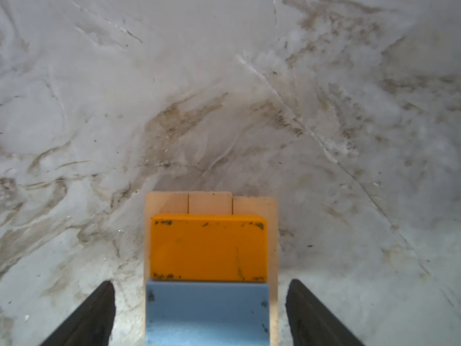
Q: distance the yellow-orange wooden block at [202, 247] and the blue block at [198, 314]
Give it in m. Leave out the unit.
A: 0.030
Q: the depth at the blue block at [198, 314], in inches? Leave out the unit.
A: 4.1
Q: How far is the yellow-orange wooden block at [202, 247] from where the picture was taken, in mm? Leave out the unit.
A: 107
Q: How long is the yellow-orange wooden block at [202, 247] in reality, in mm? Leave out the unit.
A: 58
